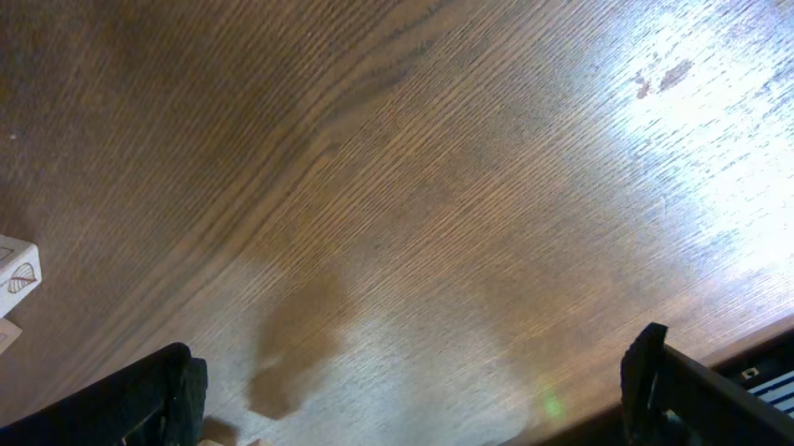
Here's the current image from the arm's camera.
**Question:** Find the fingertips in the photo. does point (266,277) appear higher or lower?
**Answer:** higher

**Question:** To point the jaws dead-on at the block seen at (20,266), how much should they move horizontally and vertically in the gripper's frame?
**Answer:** left by 20.0 cm; down by 4.0 cm

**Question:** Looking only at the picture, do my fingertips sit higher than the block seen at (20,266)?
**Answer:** nope

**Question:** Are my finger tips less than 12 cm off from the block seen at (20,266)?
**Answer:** nope

